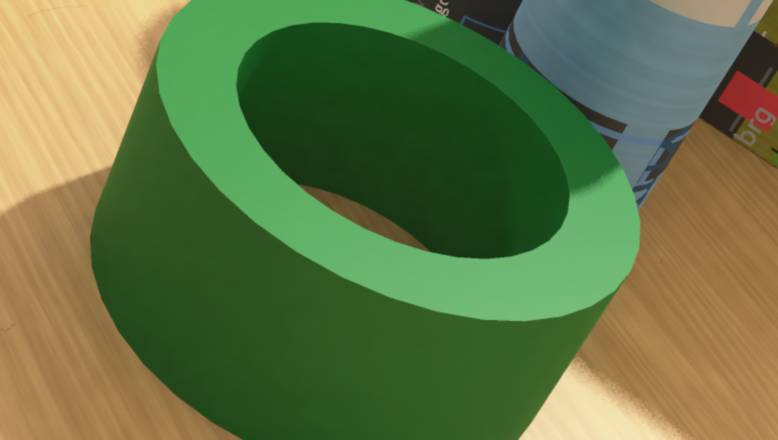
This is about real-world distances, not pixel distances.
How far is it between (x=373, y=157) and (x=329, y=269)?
0.322 ft

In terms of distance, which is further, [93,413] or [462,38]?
[462,38]

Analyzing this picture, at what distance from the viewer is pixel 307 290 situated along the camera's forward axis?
308 millimetres

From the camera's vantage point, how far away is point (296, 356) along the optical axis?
0.32m

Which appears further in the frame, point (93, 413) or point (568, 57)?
point (568, 57)

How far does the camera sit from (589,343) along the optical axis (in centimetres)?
40.2

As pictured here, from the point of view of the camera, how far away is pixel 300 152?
397 mm

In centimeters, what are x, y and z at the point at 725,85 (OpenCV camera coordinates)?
(10.2, -4.1, 50.3)

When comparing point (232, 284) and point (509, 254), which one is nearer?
point (232, 284)

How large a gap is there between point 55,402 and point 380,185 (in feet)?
0.37

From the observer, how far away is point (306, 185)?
1.327ft

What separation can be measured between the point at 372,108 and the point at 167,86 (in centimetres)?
7.5

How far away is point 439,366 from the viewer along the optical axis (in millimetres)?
318

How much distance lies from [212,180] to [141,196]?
2.5 centimetres

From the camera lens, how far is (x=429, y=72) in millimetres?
384

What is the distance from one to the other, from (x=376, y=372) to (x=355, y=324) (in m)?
0.01

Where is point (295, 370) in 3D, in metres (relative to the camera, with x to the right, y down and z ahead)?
(-0.018, 0.029, 0.319)

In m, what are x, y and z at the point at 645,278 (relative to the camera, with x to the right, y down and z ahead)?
(0.067, 0.015, 0.433)

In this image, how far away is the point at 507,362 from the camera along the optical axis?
32.4 cm

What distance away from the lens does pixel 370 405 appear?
32.3cm

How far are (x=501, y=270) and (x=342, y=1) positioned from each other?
0.09 meters
